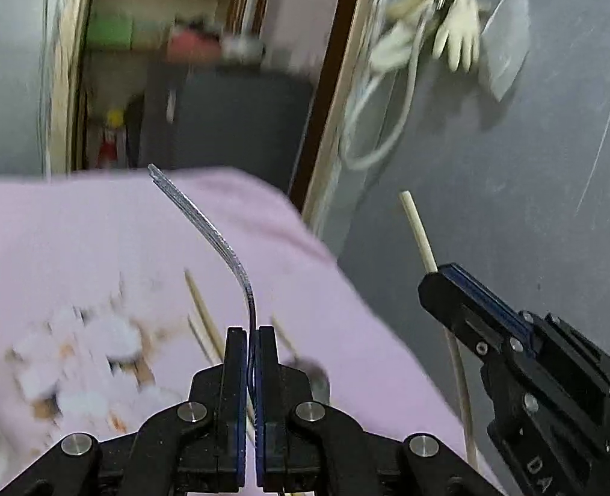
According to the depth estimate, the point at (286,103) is 1.268 metres from the camera.
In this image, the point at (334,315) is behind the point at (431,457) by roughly 0.279 metres.
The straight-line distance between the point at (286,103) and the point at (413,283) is 0.772 metres.
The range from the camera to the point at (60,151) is 0.640 metres.
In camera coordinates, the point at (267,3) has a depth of 1.595 metres.
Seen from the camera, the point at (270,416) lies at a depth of 0.080 metres.
